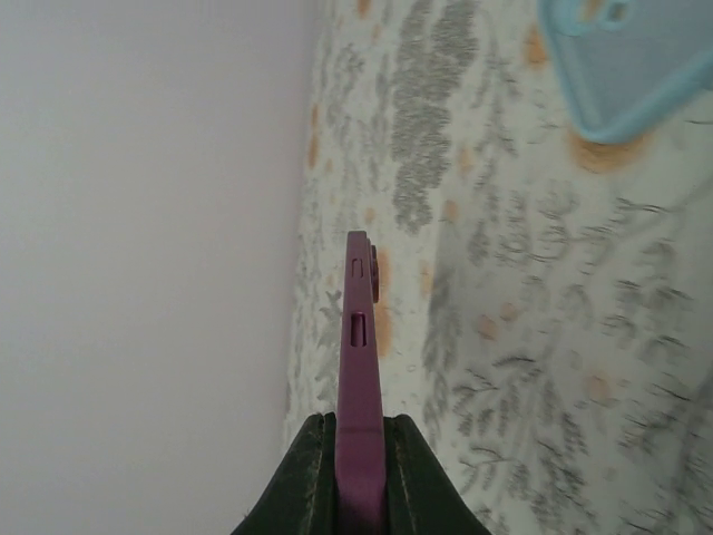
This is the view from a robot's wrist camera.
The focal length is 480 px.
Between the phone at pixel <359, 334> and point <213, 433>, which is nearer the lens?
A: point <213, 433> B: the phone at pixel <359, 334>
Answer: B
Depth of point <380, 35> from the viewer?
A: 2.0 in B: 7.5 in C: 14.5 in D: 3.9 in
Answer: C
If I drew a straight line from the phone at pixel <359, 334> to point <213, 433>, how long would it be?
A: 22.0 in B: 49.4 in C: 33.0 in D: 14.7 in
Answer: A
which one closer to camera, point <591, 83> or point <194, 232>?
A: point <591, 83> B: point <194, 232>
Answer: A
